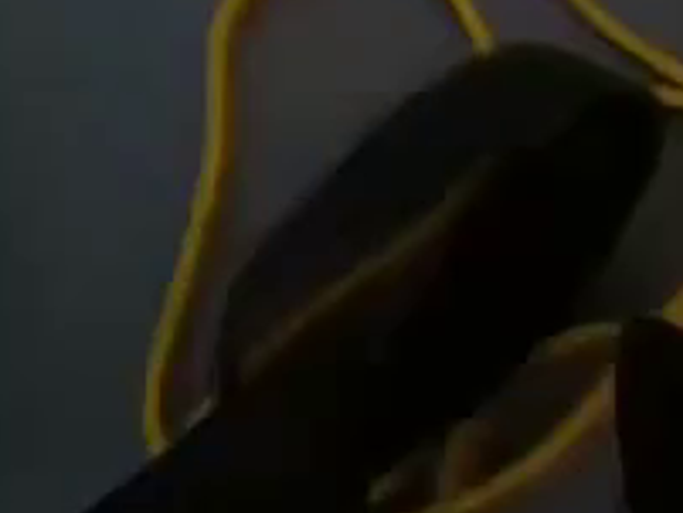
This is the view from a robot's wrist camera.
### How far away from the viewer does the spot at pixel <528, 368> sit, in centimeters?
Depth: 12.7 centimeters.

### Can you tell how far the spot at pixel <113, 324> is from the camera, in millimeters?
The depth is 136 millimeters.

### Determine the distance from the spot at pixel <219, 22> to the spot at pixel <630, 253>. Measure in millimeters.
55 millimeters or so.

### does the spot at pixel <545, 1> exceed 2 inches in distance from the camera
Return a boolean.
True

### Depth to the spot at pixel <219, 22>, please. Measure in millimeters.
It's 131 millimeters away.

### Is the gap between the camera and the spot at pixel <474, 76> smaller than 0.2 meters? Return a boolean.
True

